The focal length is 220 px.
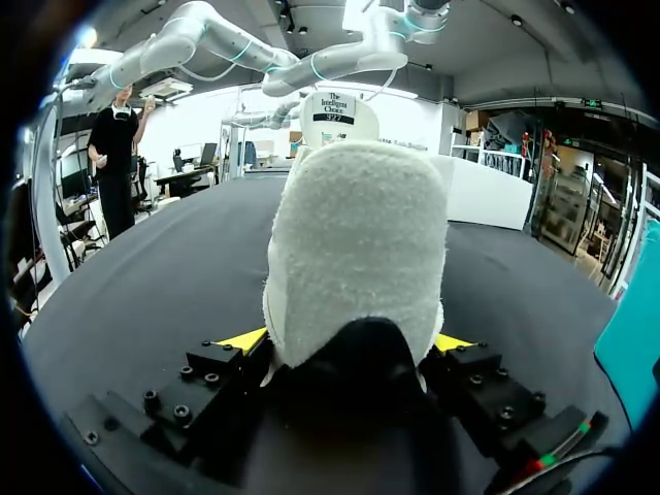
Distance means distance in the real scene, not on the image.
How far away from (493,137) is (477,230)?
3651 millimetres

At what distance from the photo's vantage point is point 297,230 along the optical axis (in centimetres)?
6.4

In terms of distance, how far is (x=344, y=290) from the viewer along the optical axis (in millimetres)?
66

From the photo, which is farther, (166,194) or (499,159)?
(166,194)

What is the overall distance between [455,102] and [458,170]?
17.140 ft

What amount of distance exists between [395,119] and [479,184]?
183.07 inches

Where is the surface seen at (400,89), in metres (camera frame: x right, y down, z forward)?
(1.215, -3.620, 3.641)

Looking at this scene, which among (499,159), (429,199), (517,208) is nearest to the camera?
(429,199)

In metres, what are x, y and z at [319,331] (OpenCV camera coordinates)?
(-0.009, 0.026, 0.069)

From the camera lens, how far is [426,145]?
4.286 m

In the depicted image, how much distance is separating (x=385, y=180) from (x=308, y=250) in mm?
30

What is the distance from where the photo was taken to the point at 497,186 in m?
0.404

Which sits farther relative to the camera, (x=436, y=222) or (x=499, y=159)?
(x=499, y=159)

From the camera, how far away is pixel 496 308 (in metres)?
0.172

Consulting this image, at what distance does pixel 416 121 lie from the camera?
4.051 meters

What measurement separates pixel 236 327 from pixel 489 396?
152 millimetres

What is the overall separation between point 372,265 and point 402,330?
26 millimetres

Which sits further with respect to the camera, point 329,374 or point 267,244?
point 267,244

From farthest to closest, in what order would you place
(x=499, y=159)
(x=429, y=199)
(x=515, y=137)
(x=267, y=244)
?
(x=499, y=159) > (x=515, y=137) > (x=267, y=244) > (x=429, y=199)

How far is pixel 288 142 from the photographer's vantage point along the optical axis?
3.824m

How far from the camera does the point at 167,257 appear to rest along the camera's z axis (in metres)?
0.202

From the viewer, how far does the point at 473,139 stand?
11.181 ft

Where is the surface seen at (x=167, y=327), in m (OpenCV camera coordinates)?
(-0.135, 0.056, 0.116)
